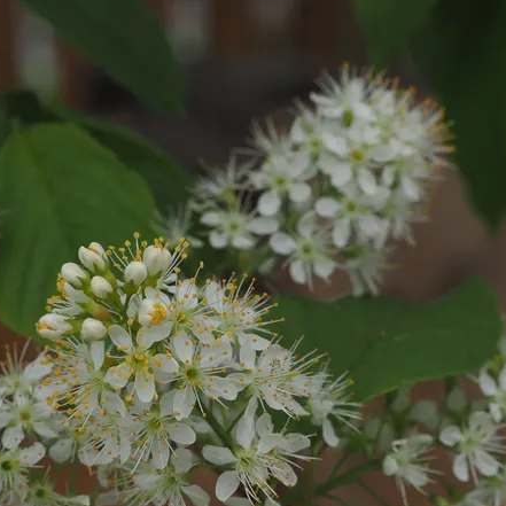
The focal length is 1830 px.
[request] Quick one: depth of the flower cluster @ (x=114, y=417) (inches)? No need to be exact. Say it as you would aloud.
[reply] ten inches
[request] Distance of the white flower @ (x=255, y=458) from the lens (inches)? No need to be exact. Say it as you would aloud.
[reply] ten inches
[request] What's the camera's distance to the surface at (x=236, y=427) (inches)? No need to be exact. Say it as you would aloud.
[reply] ten inches
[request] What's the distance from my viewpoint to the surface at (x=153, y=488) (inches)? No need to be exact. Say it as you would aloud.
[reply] ten inches
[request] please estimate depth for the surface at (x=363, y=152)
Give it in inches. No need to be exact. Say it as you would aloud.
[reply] twelve inches
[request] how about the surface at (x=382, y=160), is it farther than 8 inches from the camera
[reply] yep
